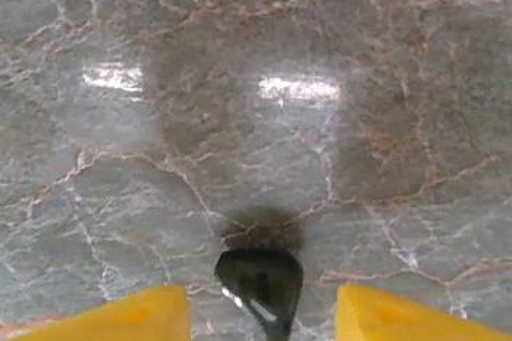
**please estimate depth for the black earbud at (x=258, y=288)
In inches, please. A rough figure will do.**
4 inches

